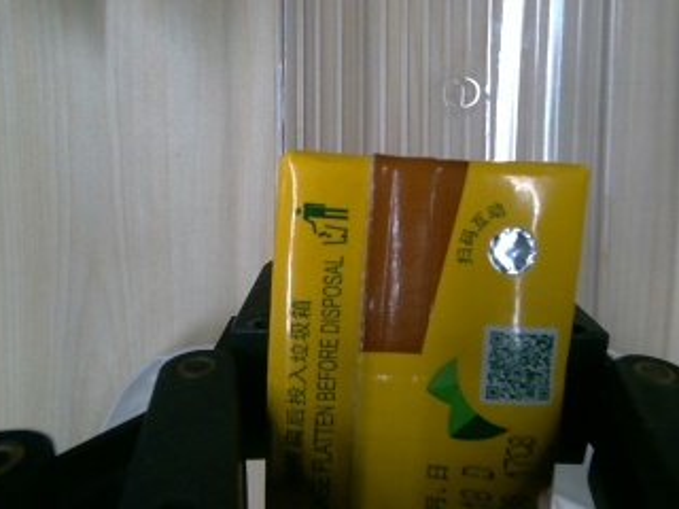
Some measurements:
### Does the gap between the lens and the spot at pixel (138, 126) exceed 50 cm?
nope

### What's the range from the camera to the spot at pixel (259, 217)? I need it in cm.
21.7 cm

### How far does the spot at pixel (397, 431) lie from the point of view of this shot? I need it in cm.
7.0 cm

